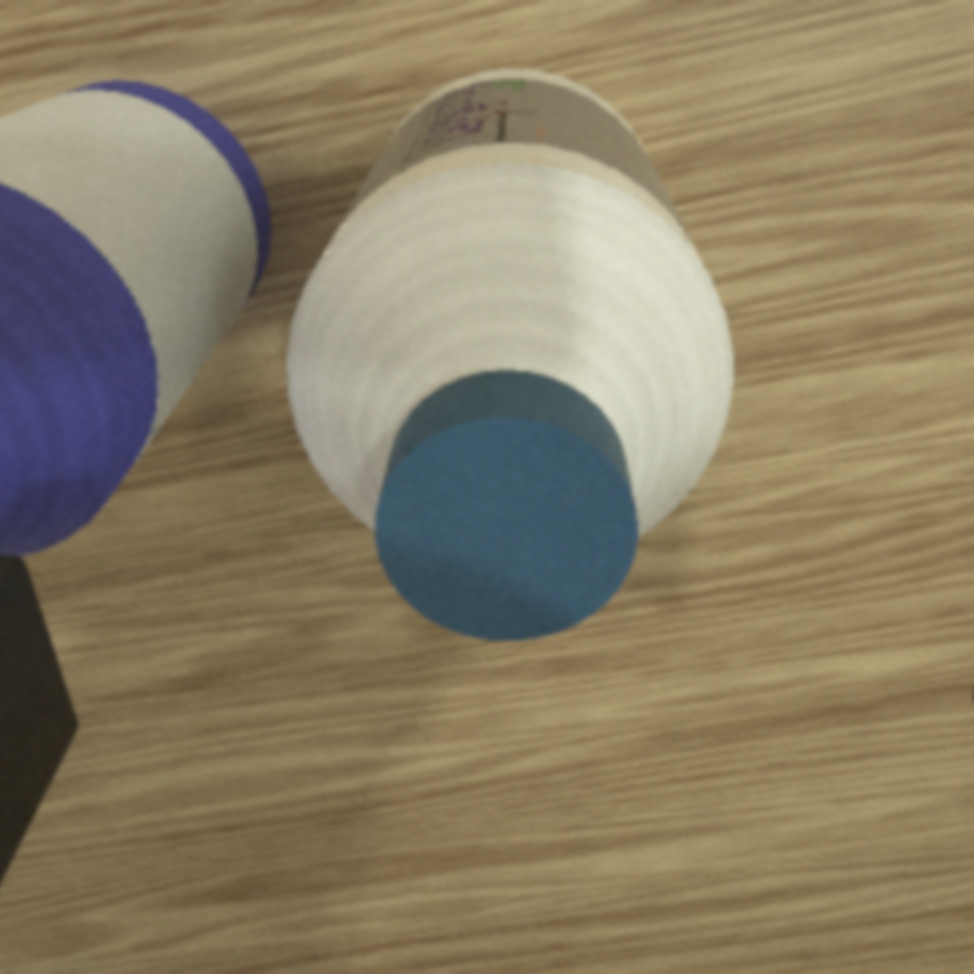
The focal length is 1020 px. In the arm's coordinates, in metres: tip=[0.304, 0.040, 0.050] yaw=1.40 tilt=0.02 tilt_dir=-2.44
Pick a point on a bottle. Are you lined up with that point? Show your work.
Bottle: at (509, 355)
Where the gripper would land: (522, 558)
Error right in the picture ≈ -0.001 m
Error up in the picture ≈ 0.018 m
Picture right, in the arm's axes = (cos(yaw), sin(yaw)) = (cos(1.40), sin(1.40)) = (0.170, 0.985)
Picture up, in the arm's axes = (-sin(yaw), cos(yaw)) = (-0.985, 0.170)
Move = error right × picture right + error up × picture up = -0.001 × (0.170, 0.985) + 0.018 × (-0.985, 0.170) = (-0.018, 0.002) m
Goal = tip + move = (0.304, 0.040) + (-0.018, 0.002) = (0.286, 0.042) m
Distance to move = √((-0.018)² + 0.002²) = 0.018 m
Lined up (within 0.02 m)? 0.018 < 0.02, so yes
